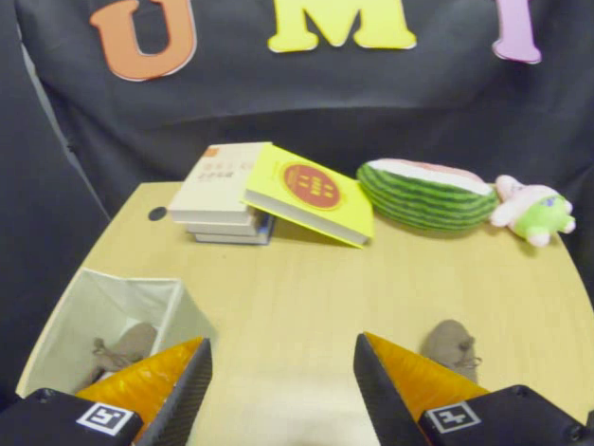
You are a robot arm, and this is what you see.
Question: Quick question, how long is the yellow book? I need it in cm. Reply in plain English.
Answer: Based on the photo, the length of the yellow book is estimated at 26.4 centimetres.

Question: Looking at this photo, what's the depth of the yellow book? I need it in cm. Reply in plain English.
Answer: By my estimate, the yellow book is 58.6 centimetres from the camera.

